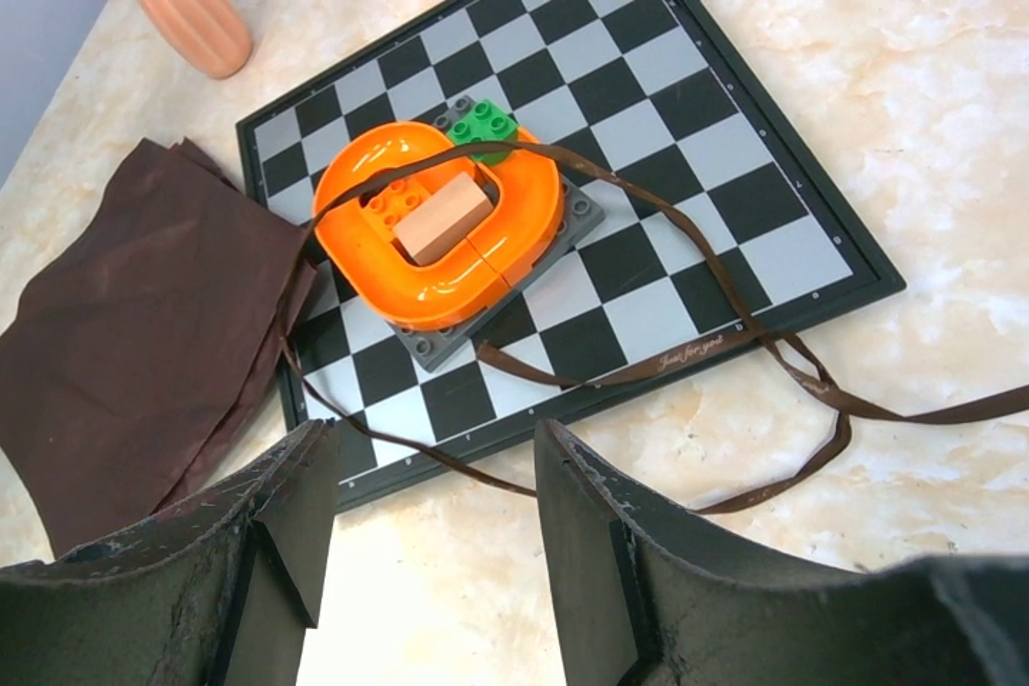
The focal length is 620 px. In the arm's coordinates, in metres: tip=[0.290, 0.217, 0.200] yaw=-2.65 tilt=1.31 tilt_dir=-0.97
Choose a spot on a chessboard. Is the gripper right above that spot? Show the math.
Chessboard: pixel (618, 75)
Spot straight below the gripper: (577, 530)
Offset right in the image ≈ 0.053 m
Offset up in the image ≈ 0.250 m
Image right, in the arm's axes = (cos(yaw), sin(yaw)) = (cos(-2.65), sin(-2.65)) = (-0.882, -0.472)
Image up, in the arm's axes = (-sin(yaw), cos(yaw)) = (0.472, -0.882)
Move = offset right · image right + offset up · image up = 0.053 · (-0.882, -0.472) + 0.250 · (0.472, -0.882) = (0.071, -0.246) m
New position = tip + move = (0.290, 0.217) + (0.071, -0.246) = (0.361, -0.029) m
Length of the move = √(0.071² + (-0.246)²) = 0.256 m
Lined up (within 0.02 m)? 0.256 ≥ 0.02, so no
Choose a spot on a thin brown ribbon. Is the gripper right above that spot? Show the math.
Thin brown ribbon: pixel (992, 406)
Spot straight below the gripper: (577, 530)
Offset right in the image ≈ 0.181 m
Offset up in the image ≈ 0.039 m
Image right, in the arm's axes = (cos(yaw), sin(yaw)) = (cos(-2.65), sin(-2.65)) = (-0.882, -0.472)
Image up, in the arm's axes = (-sin(yaw), cos(yaw)) = (0.472, -0.882)
Move = offset right · image right + offset up · image up = 0.181 · (-0.882, -0.472) + 0.039 · (0.472, -0.882) = (-0.141, -0.120) m
New position = tip + move = (0.290, 0.217) + (-0.141, -0.120) = (0.149, 0.097) m
Length of the move = √((-0.141)² + (-0.120)²) = 0.185 m
Lined up (within 0.02 m)? 0.185 ≥ 0.02, so no
